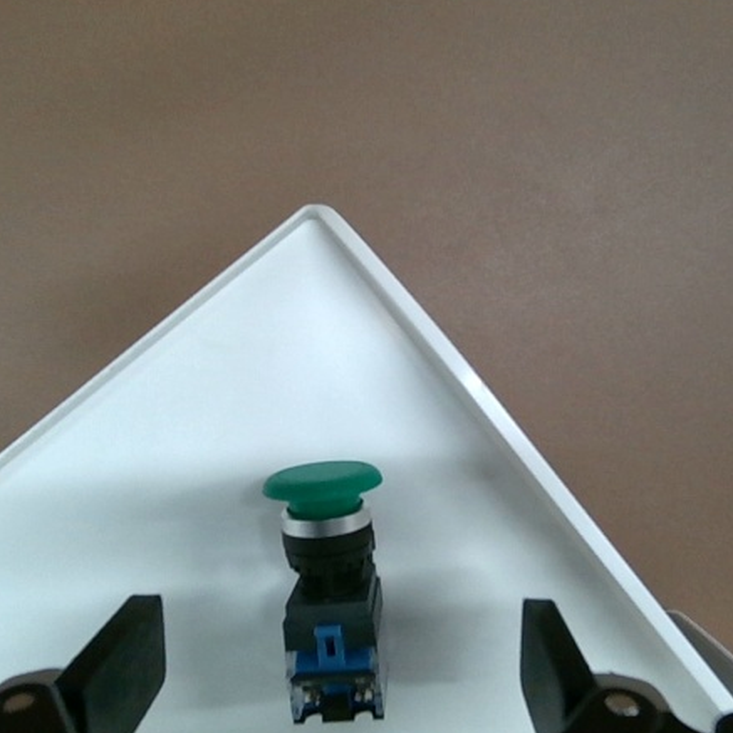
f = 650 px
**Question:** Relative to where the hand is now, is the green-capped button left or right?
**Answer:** The green-capped button? left.

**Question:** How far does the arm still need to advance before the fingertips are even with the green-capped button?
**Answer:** Estimated 5.0cm.

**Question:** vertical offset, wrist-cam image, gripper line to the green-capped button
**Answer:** You need 1.9cm up.

